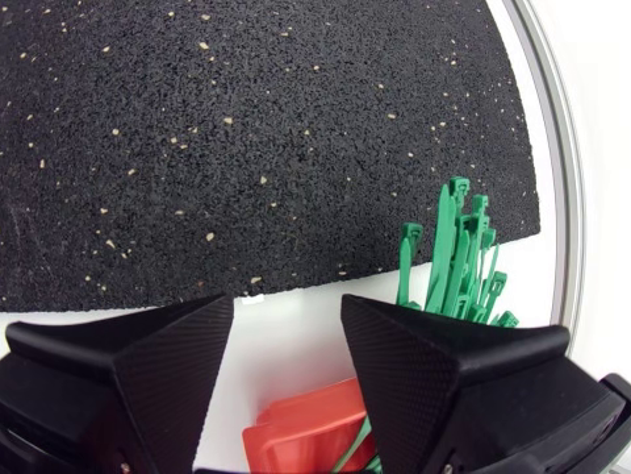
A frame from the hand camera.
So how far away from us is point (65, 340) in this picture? Approx. 0.044 m
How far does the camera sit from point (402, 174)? Approx. 0.205 m
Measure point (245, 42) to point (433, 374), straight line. Approx. 0.206 m
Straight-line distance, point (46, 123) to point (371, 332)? Approx. 0.225 m
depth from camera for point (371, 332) Approx. 0.096 m
